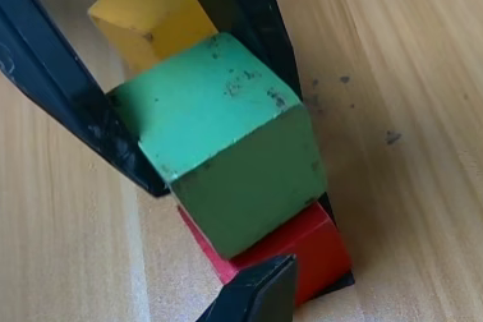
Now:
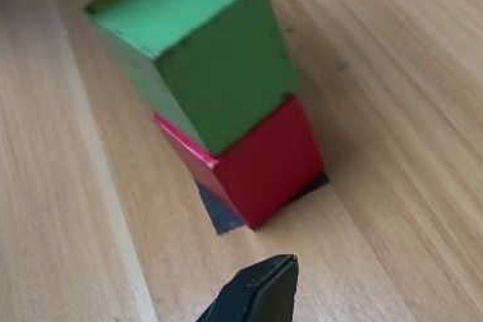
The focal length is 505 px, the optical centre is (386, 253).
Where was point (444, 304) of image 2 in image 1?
out of view
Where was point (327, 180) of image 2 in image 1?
[352, 281]
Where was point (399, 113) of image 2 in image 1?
[443, 207]
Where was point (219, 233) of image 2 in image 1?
hidden
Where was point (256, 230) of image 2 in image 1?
hidden
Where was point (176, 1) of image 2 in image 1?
[206, 109]
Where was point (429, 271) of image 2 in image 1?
out of view
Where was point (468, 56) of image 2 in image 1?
out of view
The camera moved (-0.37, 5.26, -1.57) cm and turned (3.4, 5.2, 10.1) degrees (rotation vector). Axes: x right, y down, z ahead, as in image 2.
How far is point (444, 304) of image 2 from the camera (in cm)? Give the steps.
Same point in image 1: out of view, so can't triangulate
Depth ≈ 16.8 cm
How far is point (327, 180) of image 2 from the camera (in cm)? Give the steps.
Same point in image 1: (352, 281)
Lens distortion: small
Corrected for the turn = (352, 281) rotated by (-3.4, -5.2, -10.1) degrees = (314, 321)
Disparity in y = 321 - 180 = 141 px
Pixels from centre = 321 - 253 = 68 px
Depth = (focal length × move down - pixels from centre × move ahead) / disparity = (505 × 5.26 - 68 × (-1.57)) / 141 = (2656.3 - (-106.76)) / 141 = 2763.06 / 141 = 19.6 cm
